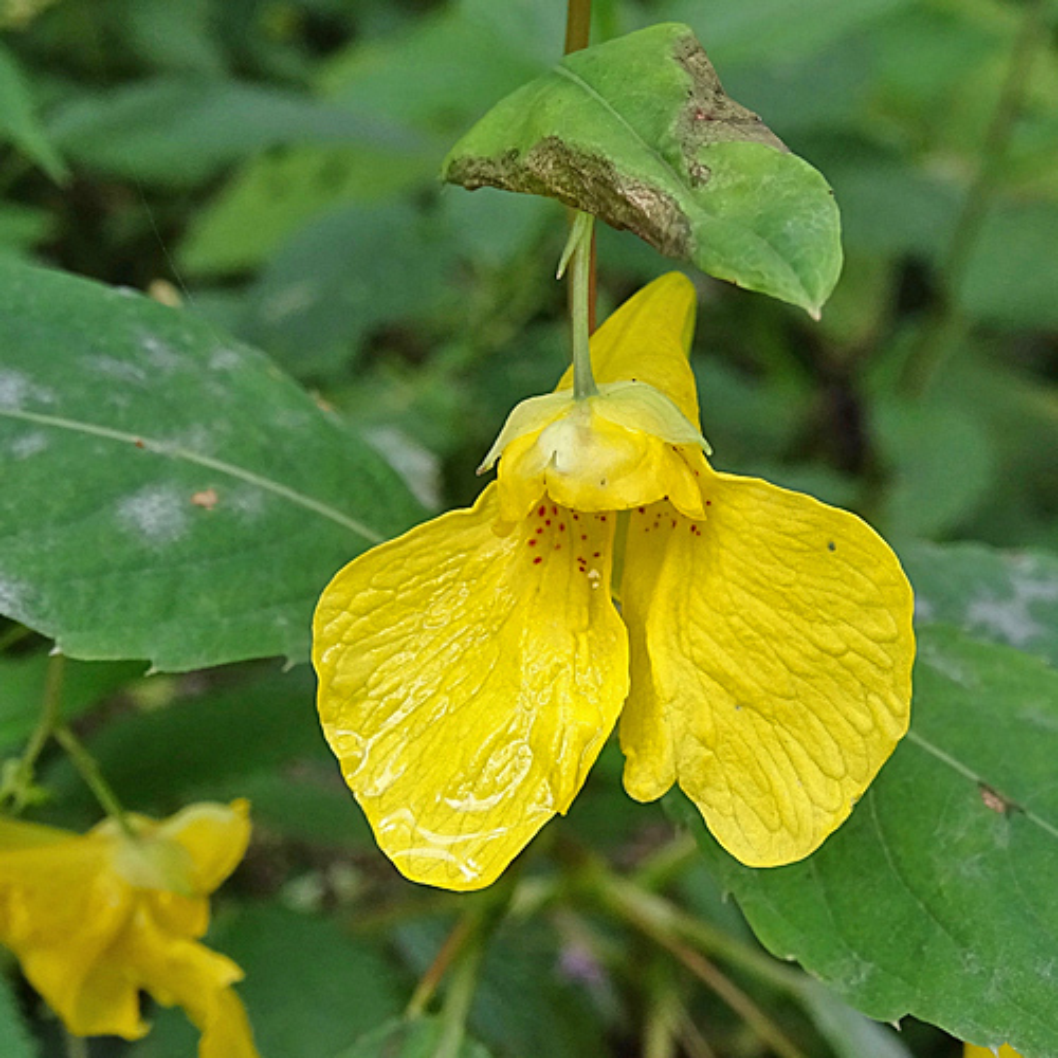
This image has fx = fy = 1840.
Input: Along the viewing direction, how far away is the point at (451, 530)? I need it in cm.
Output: It's 9.9 cm away.
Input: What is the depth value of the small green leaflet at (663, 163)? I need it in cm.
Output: The camera is 8.6 cm from the small green leaflet at (663, 163).
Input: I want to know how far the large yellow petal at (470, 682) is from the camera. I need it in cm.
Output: Looks like 9.7 cm.
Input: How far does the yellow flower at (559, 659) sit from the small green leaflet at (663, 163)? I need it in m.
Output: approx 0.027 m
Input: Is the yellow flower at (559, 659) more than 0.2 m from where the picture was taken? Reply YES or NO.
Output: NO
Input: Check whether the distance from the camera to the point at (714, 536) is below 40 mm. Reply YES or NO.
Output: NO
